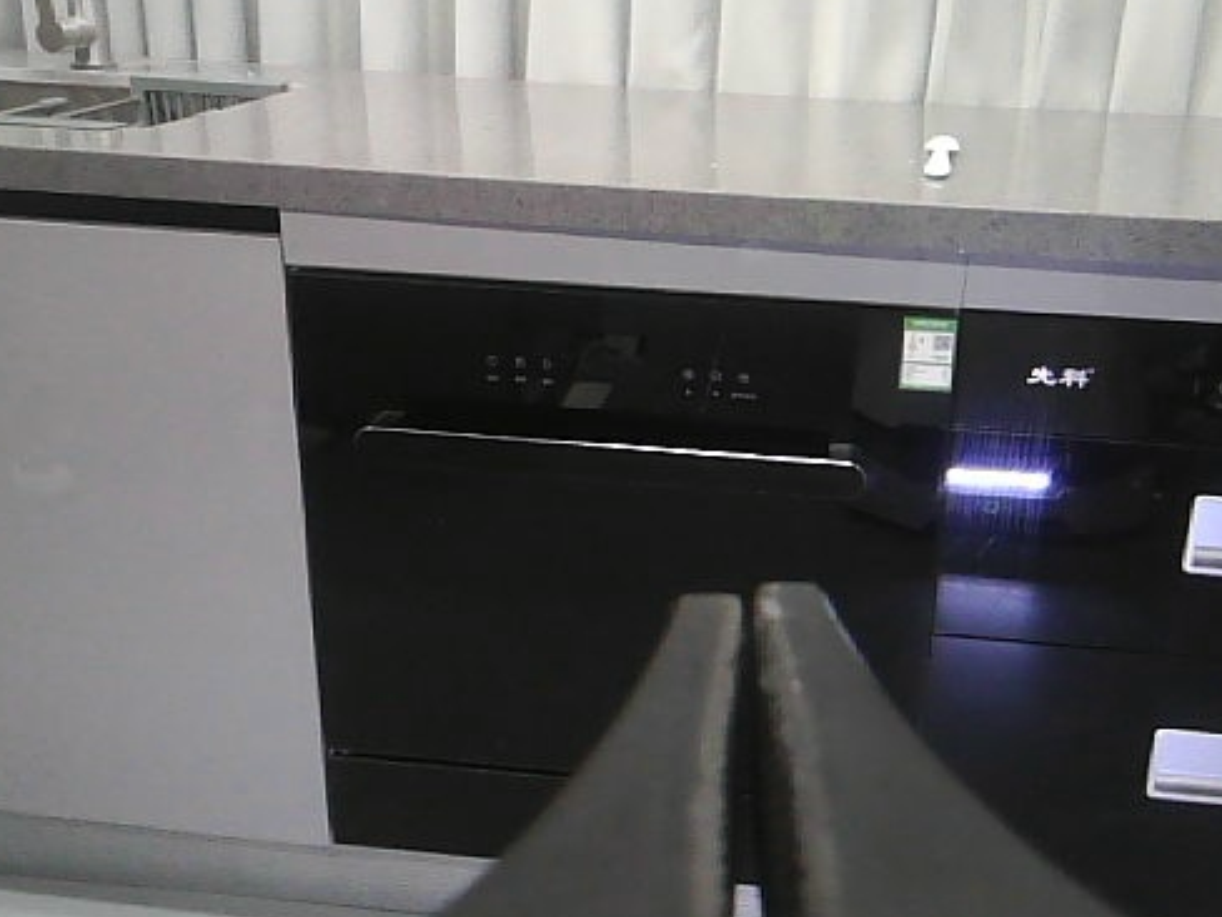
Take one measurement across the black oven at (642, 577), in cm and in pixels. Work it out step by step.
Actual size ≈ 57.4 cm
Opposite edges: (311, 556), (933, 596)
Size in pixels = √((933 - 311)² + (596 - 556)²) = 623 px
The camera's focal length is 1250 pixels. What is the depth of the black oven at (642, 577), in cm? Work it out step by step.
Depth = focal length × actual size / size in pixels = 1250 × 57.4 / 623 = 115.2 cm
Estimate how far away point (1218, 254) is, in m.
0.984
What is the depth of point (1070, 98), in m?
1.578
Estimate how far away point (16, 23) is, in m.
1.722
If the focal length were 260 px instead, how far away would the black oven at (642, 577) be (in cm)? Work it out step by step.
Depth = focal length × actual size / size in pixels = 260 × 57.4 / 623 = 24.0 cm
